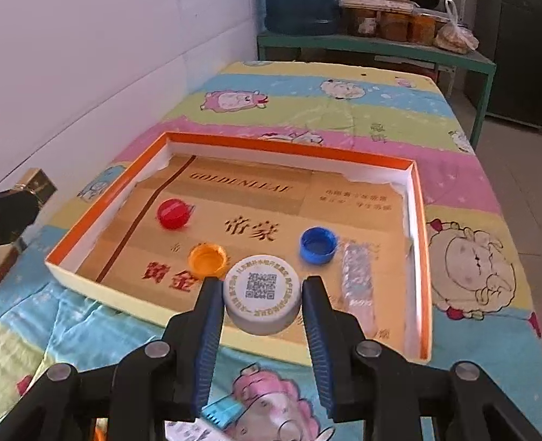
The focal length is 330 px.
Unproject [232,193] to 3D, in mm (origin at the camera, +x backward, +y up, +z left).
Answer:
(-340, 27, 40)

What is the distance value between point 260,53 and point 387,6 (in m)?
0.47

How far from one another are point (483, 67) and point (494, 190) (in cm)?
57.9

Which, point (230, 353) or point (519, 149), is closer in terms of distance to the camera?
point (230, 353)

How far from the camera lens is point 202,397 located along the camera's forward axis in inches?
2.95

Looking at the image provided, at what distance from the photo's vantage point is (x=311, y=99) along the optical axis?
0.54 metres

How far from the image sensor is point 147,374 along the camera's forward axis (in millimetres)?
70

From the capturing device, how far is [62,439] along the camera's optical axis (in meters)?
0.05

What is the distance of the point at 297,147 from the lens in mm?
360

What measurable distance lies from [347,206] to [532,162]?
170.8 cm

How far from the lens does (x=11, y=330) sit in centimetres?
21.3

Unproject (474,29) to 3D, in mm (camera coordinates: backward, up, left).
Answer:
(-1581, 1210, -1340)

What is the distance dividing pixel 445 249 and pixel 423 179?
0.374ft

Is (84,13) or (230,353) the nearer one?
(230,353)

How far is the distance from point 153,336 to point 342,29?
3.618 feet

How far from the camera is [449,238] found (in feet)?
0.95

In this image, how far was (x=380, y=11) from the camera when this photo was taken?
2.922 ft

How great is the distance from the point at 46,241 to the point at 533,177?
1832mm

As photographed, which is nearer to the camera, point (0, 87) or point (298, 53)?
point (0, 87)

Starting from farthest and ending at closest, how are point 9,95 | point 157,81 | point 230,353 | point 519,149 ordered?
1. point 519,149
2. point 157,81
3. point 9,95
4. point 230,353

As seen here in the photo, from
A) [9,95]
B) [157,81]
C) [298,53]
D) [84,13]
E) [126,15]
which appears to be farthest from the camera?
[298,53]

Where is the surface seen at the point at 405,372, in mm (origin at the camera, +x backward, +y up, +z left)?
(-71, -38, -33)

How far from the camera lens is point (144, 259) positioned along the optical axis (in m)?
0.28
